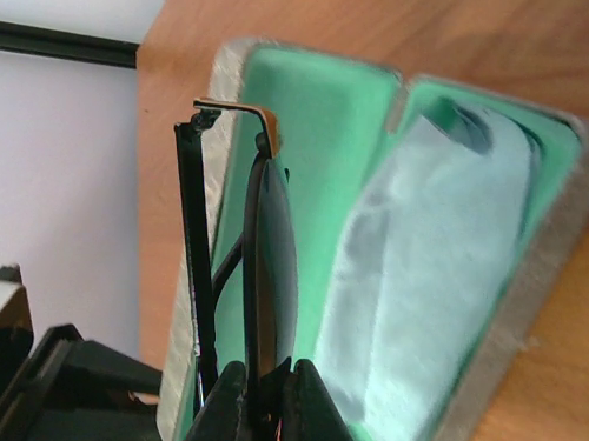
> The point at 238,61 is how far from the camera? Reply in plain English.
The depth is 124 mm.
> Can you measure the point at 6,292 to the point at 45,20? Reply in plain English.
I get 511 mm.
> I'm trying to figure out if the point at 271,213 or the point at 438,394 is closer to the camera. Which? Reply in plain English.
Pretty sure it's the point at 271,213.
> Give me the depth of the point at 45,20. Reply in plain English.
The depth is 557 mm.
